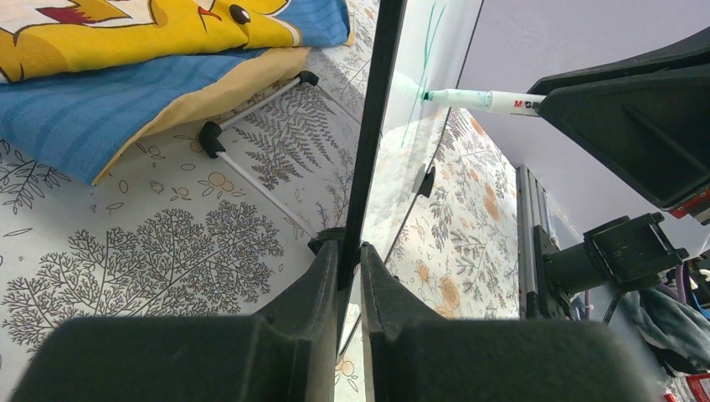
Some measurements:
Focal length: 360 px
The lateral correction needed for the white marker at (489, 100) is to the right.
The white marker at (489, 100) has a depth from the camera of 6.7 in.
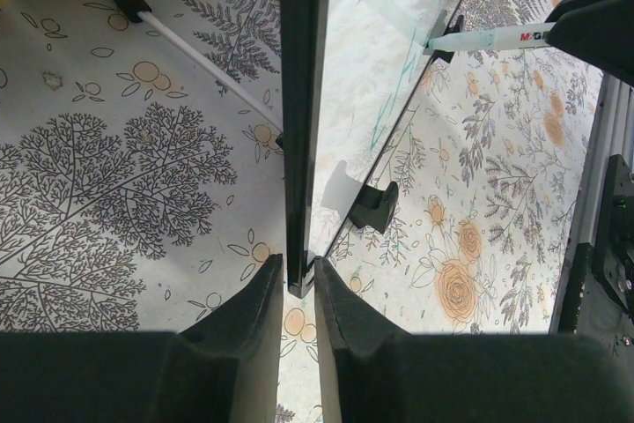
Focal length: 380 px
The lateral correction needed for the white marker at (525, 35) is to the right.
The white marker at (525, 35) has a depth from the camera of 6.5 in.
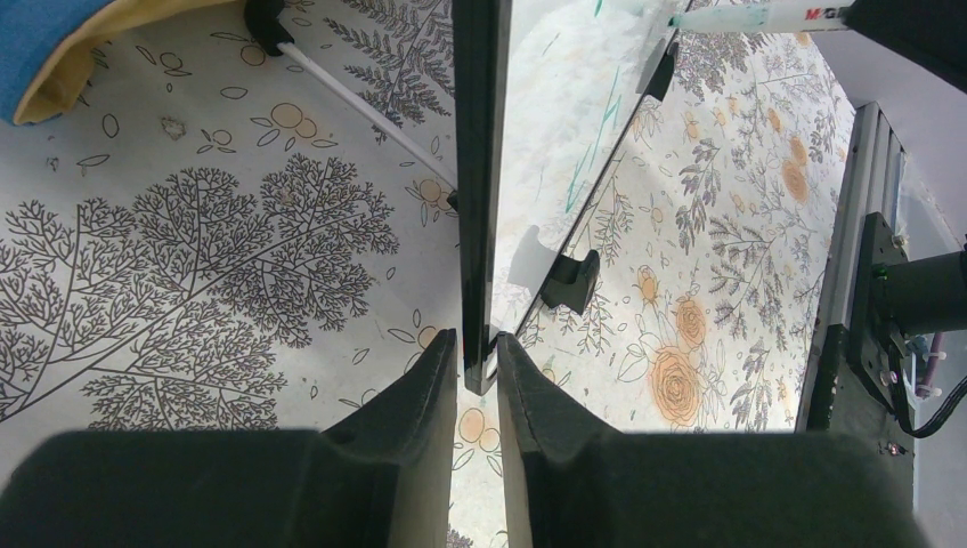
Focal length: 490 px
The lateral correction needed for the white marker at (797, 22) is to the right.
The white marker at (797, 22) has a depth from the camera of 6.2 in.
